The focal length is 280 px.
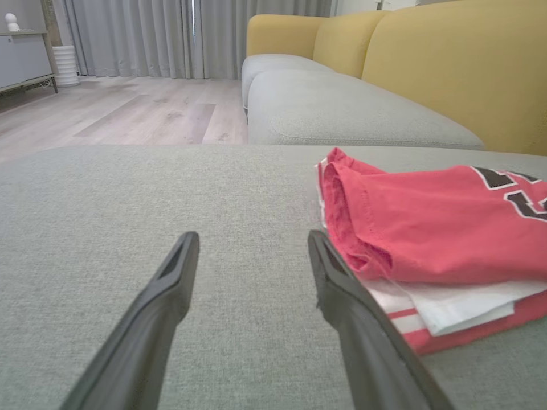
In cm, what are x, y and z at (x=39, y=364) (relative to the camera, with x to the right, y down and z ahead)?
(-13.1, 8.9, 13.7)

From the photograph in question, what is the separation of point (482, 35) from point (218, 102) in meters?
1.926

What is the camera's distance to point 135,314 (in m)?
0.064

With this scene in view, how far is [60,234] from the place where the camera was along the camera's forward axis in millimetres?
221

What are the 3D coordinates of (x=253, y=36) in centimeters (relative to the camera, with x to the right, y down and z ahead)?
(-18.4, -152.2, 253.7)

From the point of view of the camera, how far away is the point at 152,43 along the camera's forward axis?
10.466 ft

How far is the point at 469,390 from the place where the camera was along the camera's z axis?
153 mm

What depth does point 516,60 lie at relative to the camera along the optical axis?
0.689m

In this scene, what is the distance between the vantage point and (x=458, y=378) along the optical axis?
0.516 feet

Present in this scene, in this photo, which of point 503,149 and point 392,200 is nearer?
point 392,200

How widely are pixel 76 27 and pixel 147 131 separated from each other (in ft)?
8.508

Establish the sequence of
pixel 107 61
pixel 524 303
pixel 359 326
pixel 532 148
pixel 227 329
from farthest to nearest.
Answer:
1. pixel 107 61
2. pixel 532 148
3. pixel 524 303
4. pixel 227 329
5. pixel 359 326

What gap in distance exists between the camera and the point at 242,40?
3.306m

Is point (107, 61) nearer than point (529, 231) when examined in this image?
No

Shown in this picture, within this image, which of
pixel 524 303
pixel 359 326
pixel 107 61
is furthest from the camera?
pixel 107 61

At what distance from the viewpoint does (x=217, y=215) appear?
0.255 metres

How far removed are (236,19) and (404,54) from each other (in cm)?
268.7

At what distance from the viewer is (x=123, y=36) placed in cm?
311.4

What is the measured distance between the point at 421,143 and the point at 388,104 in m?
0.216

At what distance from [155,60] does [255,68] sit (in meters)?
2.169

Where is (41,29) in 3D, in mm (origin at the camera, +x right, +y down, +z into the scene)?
(-2228, -1708, 2482)

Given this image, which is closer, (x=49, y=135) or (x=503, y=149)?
(x=503, y=149)

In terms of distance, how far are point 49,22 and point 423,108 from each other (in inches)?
129.41
